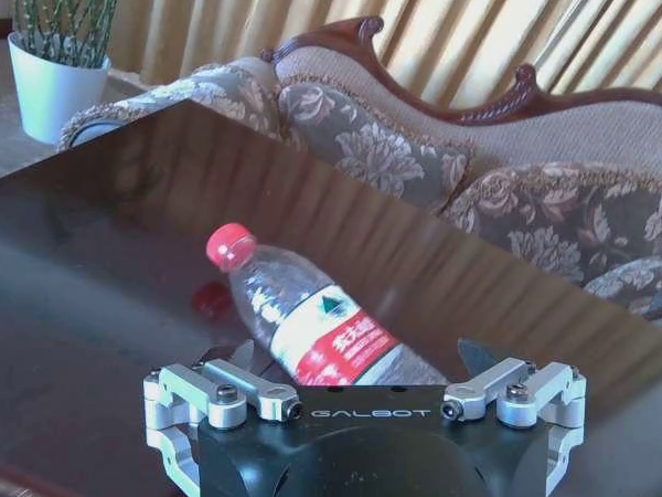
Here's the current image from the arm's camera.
Say the depth of pixel (553, 103). Give it in centimetres. Number only.
=> 156.3
How far back from the lens is the bottle at (310, 325) (centimetres)? Number only.
=> 25.4
For this image, determine the depth of pixel (319, 337). Give it in centimetres. Number only.
=> 24.9
quick q: pixel (199, 59) under 110 cm from the cam? True or false?
=> False.
Work out how much farther pixel (228, 65) lies from the camera than pixel (418, 250) does. Give it in centimetres. Number only.
=> 97.3
Please report the distance between the lens and pixel (646, 242). Give it in centimetres. Number only.
=> 139.9
At what distance from the camera does pixel (239, 261) appear (centimetres)? Number only.
=> 29.7
